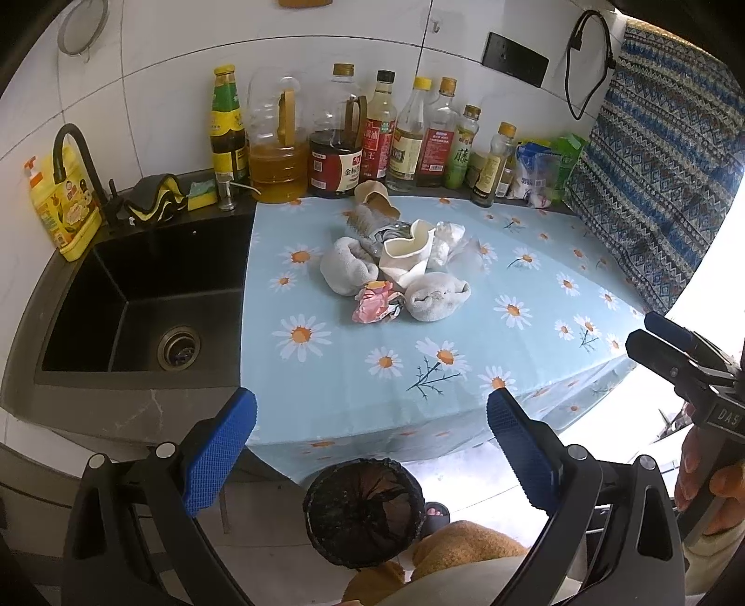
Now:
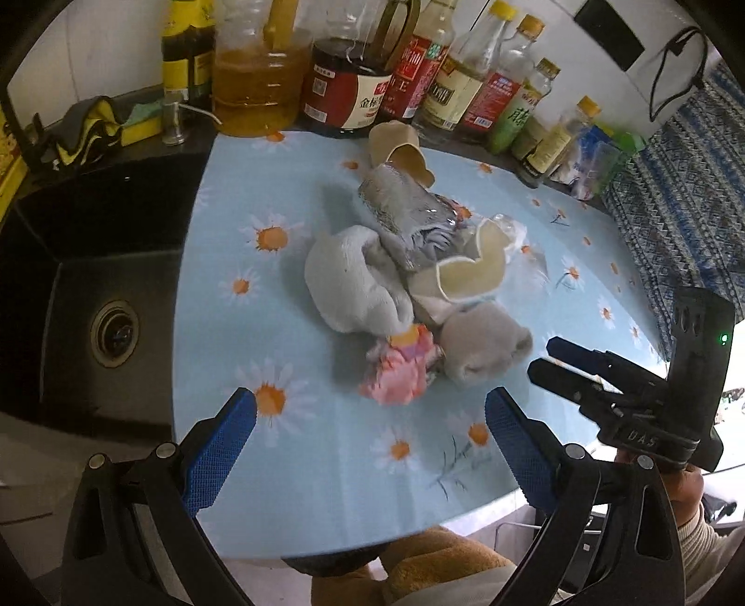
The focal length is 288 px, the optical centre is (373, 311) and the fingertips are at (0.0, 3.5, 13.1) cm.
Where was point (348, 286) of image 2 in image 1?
[341, 264]
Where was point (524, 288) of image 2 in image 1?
[471, 265]
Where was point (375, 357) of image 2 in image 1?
[359, 297]
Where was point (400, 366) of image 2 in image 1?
[373, 297]
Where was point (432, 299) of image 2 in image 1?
[393, 269]
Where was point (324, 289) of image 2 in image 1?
[331, 272]
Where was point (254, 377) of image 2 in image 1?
[292, 324]
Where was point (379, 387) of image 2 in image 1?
[362, 311]
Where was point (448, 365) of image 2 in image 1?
[406, 302]
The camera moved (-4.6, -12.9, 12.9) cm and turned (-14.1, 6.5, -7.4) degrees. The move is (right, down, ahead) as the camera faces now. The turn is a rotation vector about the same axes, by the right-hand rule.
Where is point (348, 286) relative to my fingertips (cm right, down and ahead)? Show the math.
In image 1: (341, 264)
Lens distortion: small
With the camera's turn undone = (341, 264) rotated by (14.1, -6.5, 7.4) degrees = (315, 178)
Parallax in y = 178 - 286 = -108 px
Pixels from centre = 178 - 311 = -133 px
Depth = (focal length × move down - pixels from centre × move ahead) / parallax = (288 × (-12.9) - (-133) × 12.9) / (-108) = (-3715.2 - (-1715.7)) / (-108) = -1999.5 / (-108) = 18.5 cm
Right of the camera = (x - centre x) × depth / focal length = (348 - 373) × 18.5 / 288 = -1.6 cm
Down from the camera = (y - centre y) × depth / focal length = (286 - 311) × 18.5 / 288 = -1.6 cm
Offset = (right, down, depth) - fingertips = (-1.6, -1.6, 18.5) - (0.0, 3.5, 13.1) = (-1.6, -5.1, 5.4) cm
If I closed now, would that point be between the fingertips? no
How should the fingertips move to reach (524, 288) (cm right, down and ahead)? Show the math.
In image 1: (471, 265)
Lens distortion: significant, but it mostly cancels in the depth
With the camera's turn undone = (471, 265) rotated by (14.1, -6.5, 7.4) degrees = (451, 203)
Parallax in y = 203 - 288 = -85 px
Pixels from centre = 203 - 311 = -108 px
Depth = (focal length × move down - pixels from centre × move ahead) / parallax = (288 × (-12.9) - (-108) × 12.9) / (-85) = (-3715.2 - (-1393.2)) / (-85) = -2322 / (-85) = 27.3 cm
Right of the camera ≈ 15.8 cm
Down from the camera ≈ -2.5 cm
Offset = (right, down, depth) - fingertips = (15.8, -2.5, 27.3) - (0.0, 3.5, 13.1) = (15.8, -6.0, 14.2) cm
If I closed now, would that point be between the fingertips? no
